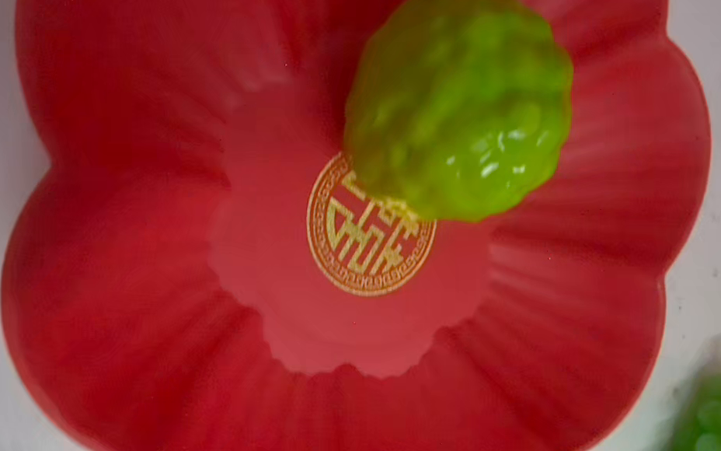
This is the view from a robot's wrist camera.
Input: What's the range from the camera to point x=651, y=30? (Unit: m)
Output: 0.208
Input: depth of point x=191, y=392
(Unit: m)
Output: 0.173
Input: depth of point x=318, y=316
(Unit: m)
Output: 0.216
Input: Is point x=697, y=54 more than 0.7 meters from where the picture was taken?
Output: no
